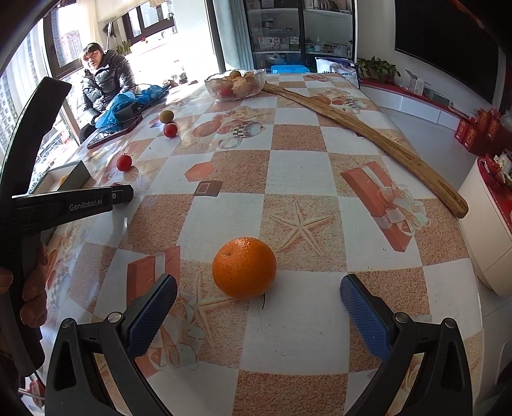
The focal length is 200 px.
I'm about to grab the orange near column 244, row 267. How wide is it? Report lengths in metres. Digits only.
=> 0.033
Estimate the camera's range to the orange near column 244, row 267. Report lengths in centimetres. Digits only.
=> 9.5
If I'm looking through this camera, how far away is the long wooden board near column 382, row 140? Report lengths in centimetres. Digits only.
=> 18.4
